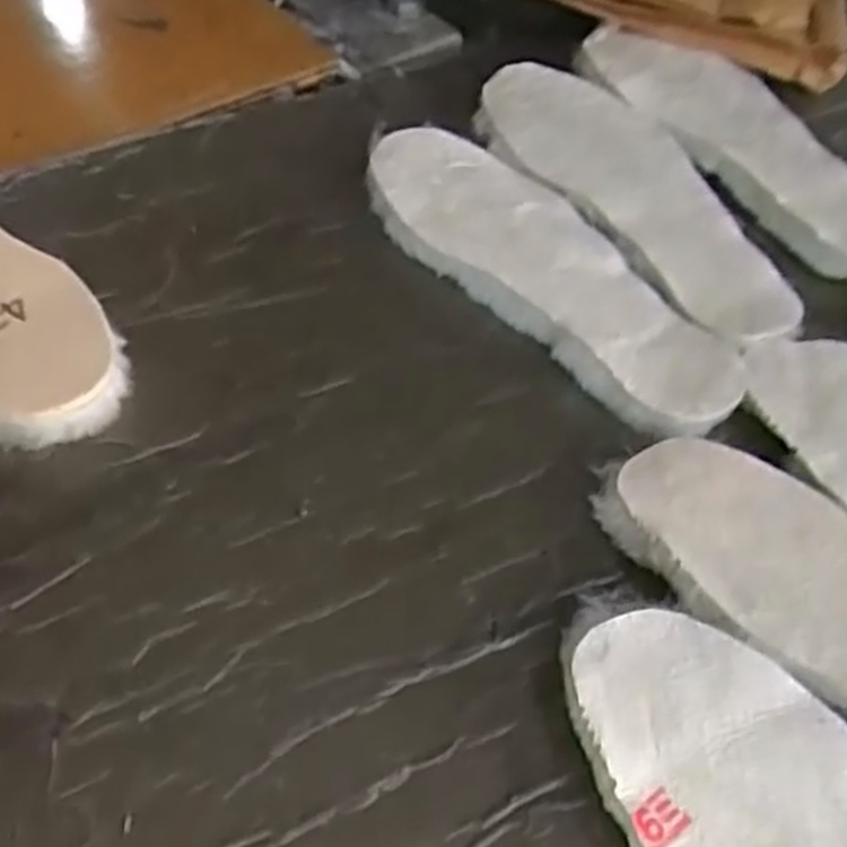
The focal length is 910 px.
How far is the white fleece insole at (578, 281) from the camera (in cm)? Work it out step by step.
Opposite edges: (376, 141), (727, 413)
Actual size ≈ 24.1 cm
Size in the image = √((727 - 376)² + (413 - 141)²) = 444 px
Distance = focal length × actual size / size in the image = 910 × 24.1 / 444 = 49.4 cm
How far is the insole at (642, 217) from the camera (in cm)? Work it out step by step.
Opposite edges: (497, 70), (799, 325)
Actual size ≈ 23.2 cm
Size in the image = √((799 - 497)² + (325 - 70)²) = 395 px
Distance = focal length × actual size / size in the image = 910 × 23.2 / 395 = 53.4 cm
